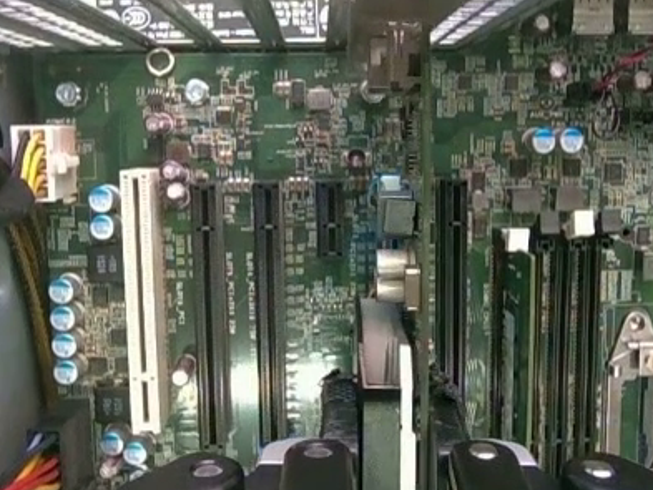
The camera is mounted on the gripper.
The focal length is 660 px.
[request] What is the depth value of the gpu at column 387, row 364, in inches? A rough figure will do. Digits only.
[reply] 6
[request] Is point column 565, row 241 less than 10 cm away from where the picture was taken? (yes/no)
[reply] No.
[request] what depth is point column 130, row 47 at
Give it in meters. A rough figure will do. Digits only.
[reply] 0.20
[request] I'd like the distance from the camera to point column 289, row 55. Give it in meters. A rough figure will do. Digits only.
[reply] 0.21
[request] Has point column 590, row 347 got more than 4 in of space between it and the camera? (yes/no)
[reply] Yes.
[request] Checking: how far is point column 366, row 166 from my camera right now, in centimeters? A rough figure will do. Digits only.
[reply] 22
